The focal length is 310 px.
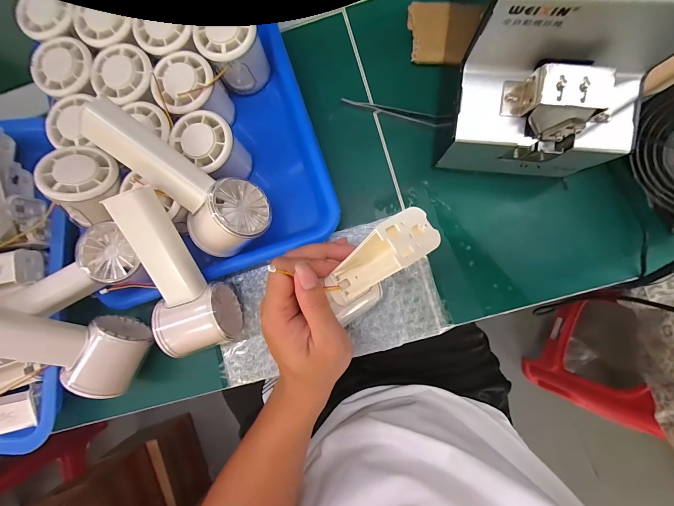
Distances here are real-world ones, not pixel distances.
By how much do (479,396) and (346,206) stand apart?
0.32 meters

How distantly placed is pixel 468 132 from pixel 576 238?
0.551 feet

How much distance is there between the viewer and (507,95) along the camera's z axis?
22.2 cm

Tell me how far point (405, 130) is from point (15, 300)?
0.39 m

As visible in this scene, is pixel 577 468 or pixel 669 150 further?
pixel 577 468

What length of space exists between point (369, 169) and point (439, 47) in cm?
13.1

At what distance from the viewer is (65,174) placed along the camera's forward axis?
251 mm

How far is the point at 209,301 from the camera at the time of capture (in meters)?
0.26

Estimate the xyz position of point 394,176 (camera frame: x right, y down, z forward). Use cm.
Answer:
(5.9, -7.7, 31.0)

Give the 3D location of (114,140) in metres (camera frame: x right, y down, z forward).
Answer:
(-0.168, -0.085, 0.230)

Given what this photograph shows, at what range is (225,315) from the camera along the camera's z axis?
299 millimetres

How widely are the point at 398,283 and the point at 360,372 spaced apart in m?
0.24

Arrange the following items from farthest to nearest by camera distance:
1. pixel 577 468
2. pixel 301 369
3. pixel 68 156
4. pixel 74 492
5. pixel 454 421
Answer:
pixel 577 468 → pixel 74 492 → pixel 454 421 → pixel 68 156 → pixel 301 369

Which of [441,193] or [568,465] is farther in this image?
[568,465]

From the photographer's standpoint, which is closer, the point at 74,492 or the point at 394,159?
the point at 394,159

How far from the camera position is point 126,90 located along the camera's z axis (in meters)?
0.28

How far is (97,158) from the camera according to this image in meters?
0.26

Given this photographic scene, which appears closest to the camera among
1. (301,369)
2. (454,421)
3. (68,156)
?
(301,369)

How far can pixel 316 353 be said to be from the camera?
0.734ft

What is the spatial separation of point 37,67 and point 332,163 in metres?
0.28

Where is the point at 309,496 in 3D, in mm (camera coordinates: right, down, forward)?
(-30, 270, 339)

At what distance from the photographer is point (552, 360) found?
0.86 m

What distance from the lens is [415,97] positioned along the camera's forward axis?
0.31 metres
